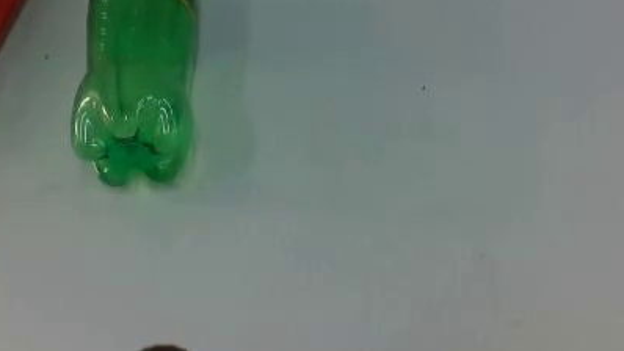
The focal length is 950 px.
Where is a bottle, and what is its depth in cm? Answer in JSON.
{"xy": [132, 118], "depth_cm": 46.0}
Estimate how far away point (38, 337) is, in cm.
44.3
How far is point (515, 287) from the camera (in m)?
0.443
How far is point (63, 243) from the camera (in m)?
0.477
